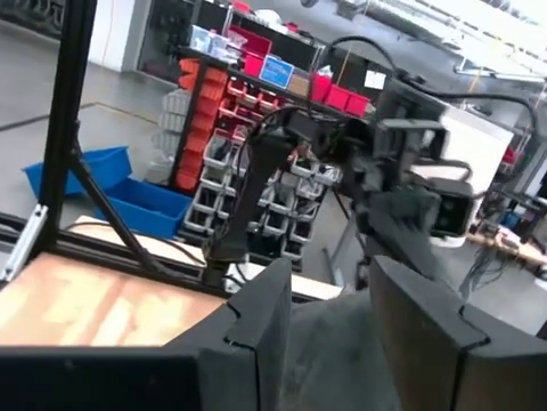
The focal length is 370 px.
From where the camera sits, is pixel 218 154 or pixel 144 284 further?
pixel 218 154

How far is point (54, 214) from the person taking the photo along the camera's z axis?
0.774 metres

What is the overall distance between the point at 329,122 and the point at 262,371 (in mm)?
426

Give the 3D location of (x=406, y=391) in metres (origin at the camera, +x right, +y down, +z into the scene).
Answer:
(0.029, 0.041, 0.078)

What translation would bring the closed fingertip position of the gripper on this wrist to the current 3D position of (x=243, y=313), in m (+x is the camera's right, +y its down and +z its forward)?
(-0.022, 0.001, -0.039)

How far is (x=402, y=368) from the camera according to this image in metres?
0.080

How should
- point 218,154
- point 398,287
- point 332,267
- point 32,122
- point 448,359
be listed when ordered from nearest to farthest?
point 448,359
point 398,287
point 218,154
point 332,267
point 32,122

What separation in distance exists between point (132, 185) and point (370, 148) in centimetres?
247.1

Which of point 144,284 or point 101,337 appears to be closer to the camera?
point 101,337

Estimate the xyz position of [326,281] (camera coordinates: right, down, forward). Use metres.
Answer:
(0.412, 0.583, 2.802)

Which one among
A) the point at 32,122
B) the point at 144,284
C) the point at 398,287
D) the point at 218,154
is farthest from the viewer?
the point at 32,122

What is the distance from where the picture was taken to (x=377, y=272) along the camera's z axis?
0.310 feet

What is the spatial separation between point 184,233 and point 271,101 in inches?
42.17

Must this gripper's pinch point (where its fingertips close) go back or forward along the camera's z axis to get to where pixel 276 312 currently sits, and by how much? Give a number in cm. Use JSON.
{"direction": "back", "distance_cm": 3.4}

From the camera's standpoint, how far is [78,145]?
735 millimetres

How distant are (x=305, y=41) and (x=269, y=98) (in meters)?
2.467

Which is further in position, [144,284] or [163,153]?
[163,153]

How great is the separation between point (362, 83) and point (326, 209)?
1998mm

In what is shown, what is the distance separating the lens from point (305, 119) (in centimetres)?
55.4

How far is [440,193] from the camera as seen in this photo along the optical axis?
1.139 feet

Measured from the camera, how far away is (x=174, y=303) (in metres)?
0.793

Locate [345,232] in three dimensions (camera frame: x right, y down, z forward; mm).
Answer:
(606, 223, 3023)

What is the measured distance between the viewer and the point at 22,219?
81.0 centimetres

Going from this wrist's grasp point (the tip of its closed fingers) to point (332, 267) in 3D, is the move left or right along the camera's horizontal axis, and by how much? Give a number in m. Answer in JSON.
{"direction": "right", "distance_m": 0.469}

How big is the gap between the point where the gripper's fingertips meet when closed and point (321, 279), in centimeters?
277.4

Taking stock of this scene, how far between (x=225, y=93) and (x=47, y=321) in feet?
6.543

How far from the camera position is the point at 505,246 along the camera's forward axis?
104.27 inches
